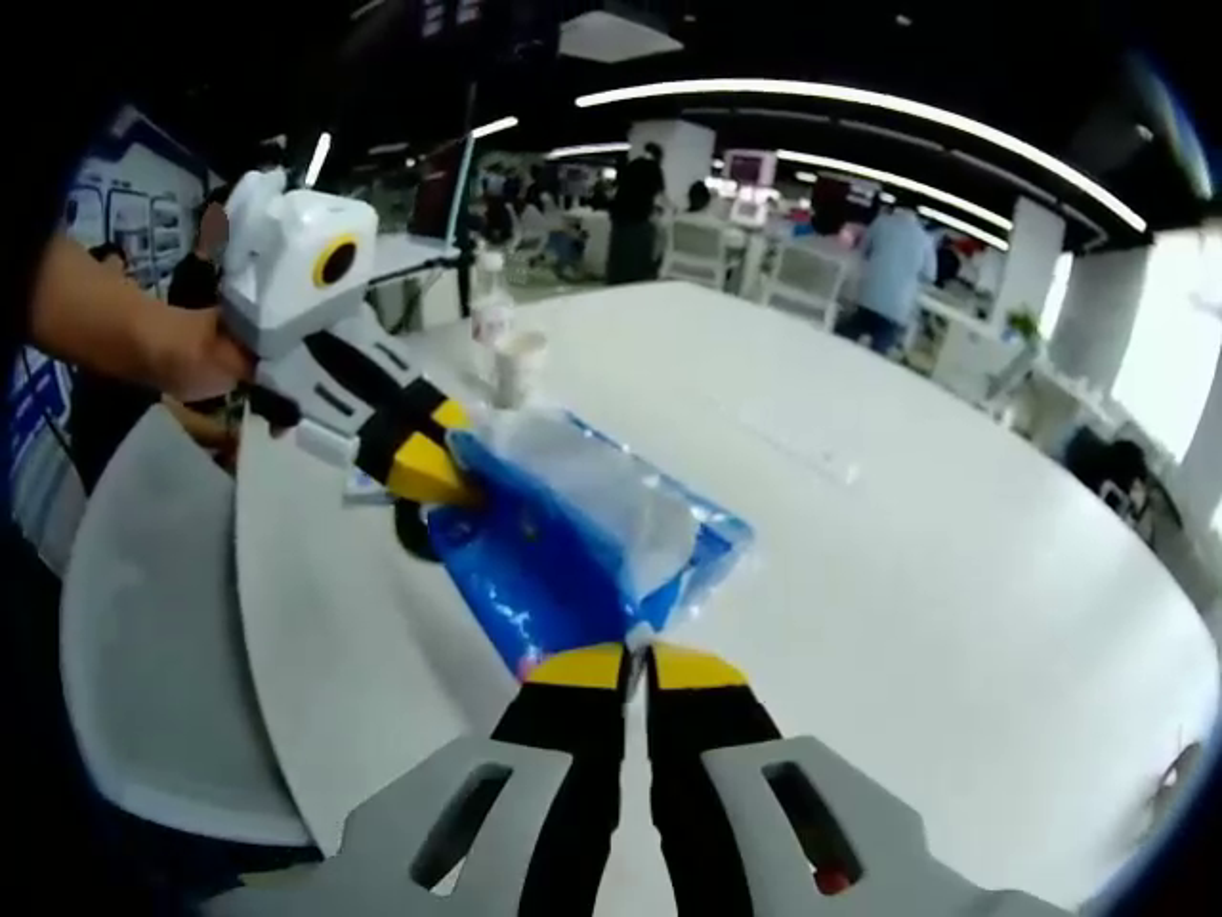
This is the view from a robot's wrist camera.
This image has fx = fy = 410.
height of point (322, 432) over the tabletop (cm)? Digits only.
17.0

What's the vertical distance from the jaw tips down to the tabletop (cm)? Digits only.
13.3

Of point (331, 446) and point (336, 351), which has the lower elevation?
point (331, 446)

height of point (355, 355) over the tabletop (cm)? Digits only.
18.5

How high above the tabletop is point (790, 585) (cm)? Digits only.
0.0

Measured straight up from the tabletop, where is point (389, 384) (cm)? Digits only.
16.9

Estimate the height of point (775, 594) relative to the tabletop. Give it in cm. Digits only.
0.0

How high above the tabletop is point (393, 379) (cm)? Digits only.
17.0

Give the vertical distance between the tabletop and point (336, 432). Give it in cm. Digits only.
16.8

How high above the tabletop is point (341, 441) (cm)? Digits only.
16.4

